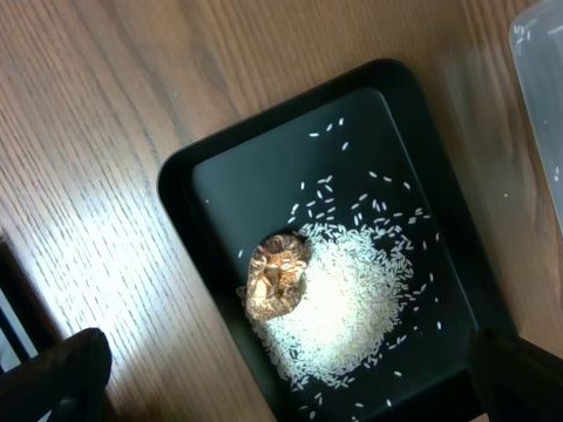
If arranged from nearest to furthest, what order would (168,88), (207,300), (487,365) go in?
(487,365), (168,88), (207,300)

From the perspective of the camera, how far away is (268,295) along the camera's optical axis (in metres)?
0.274

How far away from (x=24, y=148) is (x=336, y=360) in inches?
11.18

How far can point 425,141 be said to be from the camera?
274 mm

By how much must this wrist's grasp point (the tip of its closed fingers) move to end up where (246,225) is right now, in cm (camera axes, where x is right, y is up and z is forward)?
(-2.7, 2.3, 19.5)

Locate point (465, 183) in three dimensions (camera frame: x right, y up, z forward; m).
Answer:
(0.149, 0.022, 0.304)

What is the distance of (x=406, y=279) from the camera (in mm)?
305

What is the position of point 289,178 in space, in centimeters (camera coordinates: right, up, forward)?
(0.6, 2.4, 28.9)

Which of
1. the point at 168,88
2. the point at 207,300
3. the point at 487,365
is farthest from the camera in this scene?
the point at 207,300

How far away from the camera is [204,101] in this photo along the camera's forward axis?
0.280 meters

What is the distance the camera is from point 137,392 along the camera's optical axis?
0.300 m

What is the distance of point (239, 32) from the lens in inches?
10.90

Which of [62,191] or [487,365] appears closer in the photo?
[487,365]

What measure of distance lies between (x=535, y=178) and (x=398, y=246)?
0.429ft

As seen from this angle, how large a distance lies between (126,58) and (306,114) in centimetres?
13.5

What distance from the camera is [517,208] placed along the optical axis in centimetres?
31.1

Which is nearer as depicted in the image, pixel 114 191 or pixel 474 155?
pixel 114 191

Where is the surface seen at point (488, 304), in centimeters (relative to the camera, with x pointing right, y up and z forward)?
(16.5, -7.4, 29.8)

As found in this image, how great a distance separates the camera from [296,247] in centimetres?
28.0

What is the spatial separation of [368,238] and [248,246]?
0.095 metres

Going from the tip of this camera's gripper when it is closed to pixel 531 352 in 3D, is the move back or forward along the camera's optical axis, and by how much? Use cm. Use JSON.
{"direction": "back", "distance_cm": 2.1}

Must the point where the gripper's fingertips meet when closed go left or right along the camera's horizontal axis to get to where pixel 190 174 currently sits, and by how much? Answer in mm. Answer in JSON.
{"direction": "left", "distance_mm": 68}

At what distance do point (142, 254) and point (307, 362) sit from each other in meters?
0.155

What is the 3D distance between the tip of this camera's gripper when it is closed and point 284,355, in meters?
0.224

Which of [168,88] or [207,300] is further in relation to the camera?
[207,300]

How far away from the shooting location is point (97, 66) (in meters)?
0.271
